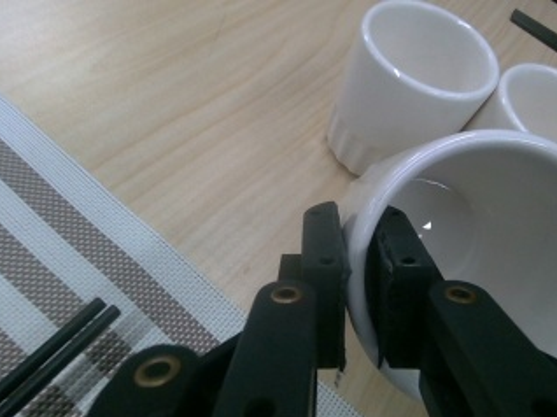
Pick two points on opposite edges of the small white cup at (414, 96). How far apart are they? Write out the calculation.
True span ~ 5.6 cm
Edge pixels: (345, 71), (469, 116)
Span in the image = sqrt((469 - 345)**2 + (116 - 71)**2) = 132 px
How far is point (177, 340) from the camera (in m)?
0.143
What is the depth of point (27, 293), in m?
0.138
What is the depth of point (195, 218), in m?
0.169
